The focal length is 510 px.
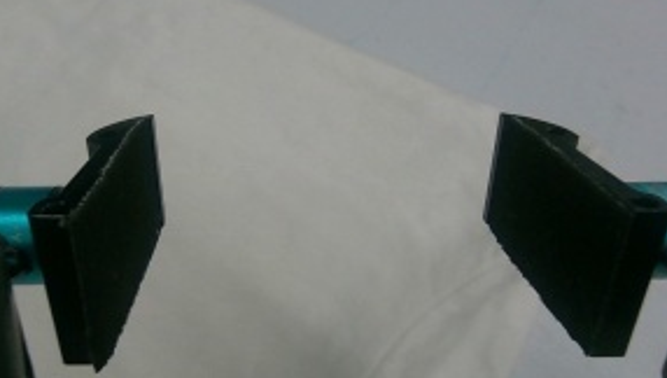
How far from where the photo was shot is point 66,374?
0.494 ft

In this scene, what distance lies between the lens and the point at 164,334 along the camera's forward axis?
16.2 centimetres

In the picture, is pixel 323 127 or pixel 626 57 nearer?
pixel 323 127

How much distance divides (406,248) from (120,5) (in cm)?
21.0

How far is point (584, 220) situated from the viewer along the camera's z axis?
0.086 m

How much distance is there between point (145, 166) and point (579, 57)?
0.874 feet

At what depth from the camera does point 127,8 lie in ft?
0.898

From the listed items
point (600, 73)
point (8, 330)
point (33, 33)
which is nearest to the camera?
point (8, 330)

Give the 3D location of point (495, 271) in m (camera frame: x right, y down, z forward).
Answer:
(0.059, 0.030, 0.193)

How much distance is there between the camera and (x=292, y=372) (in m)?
0.160

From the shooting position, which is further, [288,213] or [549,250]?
[288,213]

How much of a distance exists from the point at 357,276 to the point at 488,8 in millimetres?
207

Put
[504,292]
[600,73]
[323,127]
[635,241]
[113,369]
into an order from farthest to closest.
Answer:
[600,73] > [323,127] > [504,292] > [113,369] > [635,241]

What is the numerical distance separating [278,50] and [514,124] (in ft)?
0.578

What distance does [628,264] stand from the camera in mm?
79

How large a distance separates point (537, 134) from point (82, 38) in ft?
0.789

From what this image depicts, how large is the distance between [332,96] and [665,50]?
20.3 cm

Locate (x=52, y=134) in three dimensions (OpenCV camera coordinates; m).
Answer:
(-0.123, -0.024, 0.210)

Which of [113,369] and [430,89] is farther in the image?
[430,89]

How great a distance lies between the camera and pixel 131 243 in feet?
0.293

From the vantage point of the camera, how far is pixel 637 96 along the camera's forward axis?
10.80 inches

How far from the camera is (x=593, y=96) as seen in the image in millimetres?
270

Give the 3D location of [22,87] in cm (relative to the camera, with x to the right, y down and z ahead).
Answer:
(-14.8, -4.8, 22.6)
